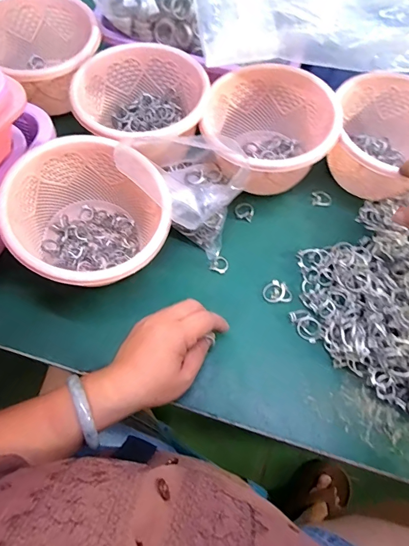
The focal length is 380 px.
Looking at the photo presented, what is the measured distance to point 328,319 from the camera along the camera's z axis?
39.8 centimetres

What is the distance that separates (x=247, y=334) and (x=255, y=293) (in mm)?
46

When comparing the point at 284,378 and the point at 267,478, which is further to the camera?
the point at 267,478

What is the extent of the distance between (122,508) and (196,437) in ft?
2.853

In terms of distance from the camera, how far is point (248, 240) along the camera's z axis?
0.442 meters

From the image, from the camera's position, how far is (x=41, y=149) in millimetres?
354

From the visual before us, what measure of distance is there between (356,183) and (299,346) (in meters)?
0.209

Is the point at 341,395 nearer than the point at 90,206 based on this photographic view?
Yes

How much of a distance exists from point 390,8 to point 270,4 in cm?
11.9

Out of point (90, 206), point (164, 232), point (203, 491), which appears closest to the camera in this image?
point (203, 491)

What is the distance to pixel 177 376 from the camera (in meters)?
0.331

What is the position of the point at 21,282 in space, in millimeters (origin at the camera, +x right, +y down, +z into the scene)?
(-191, 10, 397)

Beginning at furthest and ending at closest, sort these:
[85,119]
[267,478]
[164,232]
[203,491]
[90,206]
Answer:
[267,478] > [90,206] > [85,119] > [164,232] > [203,491]

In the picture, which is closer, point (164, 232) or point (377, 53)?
point (164, 232)

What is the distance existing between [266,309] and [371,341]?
0.356 feet

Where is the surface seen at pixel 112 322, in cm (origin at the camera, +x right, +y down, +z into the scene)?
(-9.4, 5.0, 38.7)

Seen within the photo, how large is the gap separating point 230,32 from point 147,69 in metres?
0.139

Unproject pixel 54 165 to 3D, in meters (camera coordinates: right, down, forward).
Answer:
(-0.150, -0.107, 0.378)

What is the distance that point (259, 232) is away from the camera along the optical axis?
1.467 feet

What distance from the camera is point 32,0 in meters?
0.477

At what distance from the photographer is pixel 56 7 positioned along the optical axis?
19.24 inches

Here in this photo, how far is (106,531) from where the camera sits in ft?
0.626

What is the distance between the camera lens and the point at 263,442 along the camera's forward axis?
1.017m
